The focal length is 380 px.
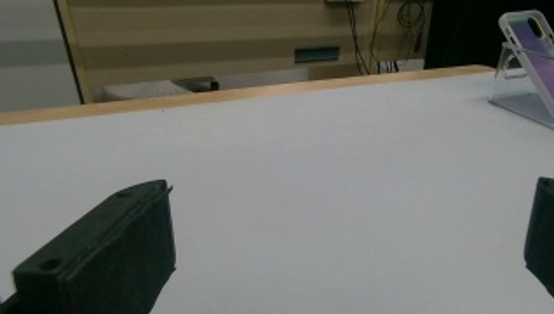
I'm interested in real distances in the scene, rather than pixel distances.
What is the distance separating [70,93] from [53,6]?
269mm

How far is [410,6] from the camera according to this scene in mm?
1687

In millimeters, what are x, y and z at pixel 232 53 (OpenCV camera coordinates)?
(-168, -400, 1500)

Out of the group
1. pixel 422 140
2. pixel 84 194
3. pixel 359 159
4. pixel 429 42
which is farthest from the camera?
pixel 429 42

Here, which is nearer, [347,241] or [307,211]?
[347,241]

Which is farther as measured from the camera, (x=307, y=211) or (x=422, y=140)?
(x=422, y=140)

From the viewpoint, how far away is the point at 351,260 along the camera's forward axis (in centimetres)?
21.9

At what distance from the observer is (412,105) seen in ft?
1.463

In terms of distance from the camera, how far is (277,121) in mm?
398

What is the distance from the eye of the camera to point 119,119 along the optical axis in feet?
1.298

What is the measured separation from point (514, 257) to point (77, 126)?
1.253 feet

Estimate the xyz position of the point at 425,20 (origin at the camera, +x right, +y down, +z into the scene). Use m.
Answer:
(0.702, -0.643, 1.745)

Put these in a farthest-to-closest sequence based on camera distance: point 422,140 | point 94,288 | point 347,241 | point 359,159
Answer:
point 422,140 > point 359,159 > point 347,241 > point 94,288

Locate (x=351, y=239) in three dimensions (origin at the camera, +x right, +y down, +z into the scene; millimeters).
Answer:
(47, 53, 235)

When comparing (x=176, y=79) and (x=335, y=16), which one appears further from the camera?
(x=335, y=16)

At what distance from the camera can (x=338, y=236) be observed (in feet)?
0.780

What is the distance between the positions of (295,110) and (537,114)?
284mm

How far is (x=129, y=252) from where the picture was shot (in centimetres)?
7.5

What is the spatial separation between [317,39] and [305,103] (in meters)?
1.242

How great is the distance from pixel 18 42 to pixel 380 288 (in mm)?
1372

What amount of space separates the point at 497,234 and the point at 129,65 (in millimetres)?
1376

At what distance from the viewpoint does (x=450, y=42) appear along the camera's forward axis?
1.429 metres

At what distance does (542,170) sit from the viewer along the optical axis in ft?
1.026
